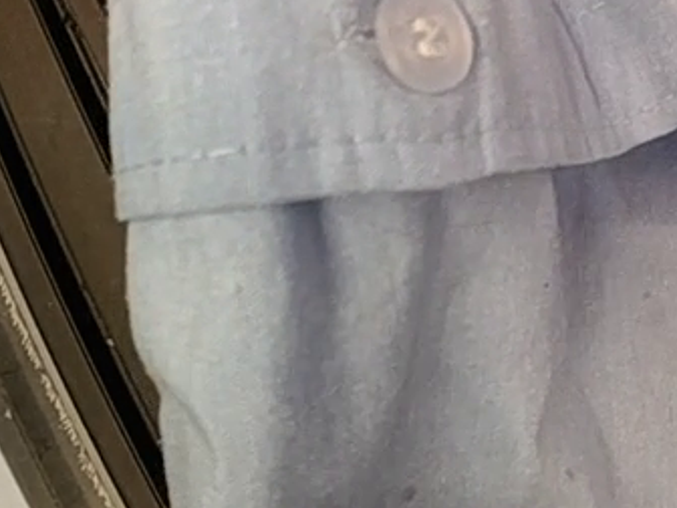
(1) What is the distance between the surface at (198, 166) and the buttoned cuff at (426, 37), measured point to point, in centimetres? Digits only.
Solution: 3
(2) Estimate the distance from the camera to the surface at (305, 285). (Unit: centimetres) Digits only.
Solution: 7
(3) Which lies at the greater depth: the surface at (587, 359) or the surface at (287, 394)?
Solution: surface at (587, 359)
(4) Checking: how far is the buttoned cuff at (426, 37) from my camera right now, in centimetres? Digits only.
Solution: 7
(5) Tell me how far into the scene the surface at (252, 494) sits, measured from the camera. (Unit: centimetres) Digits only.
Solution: 7
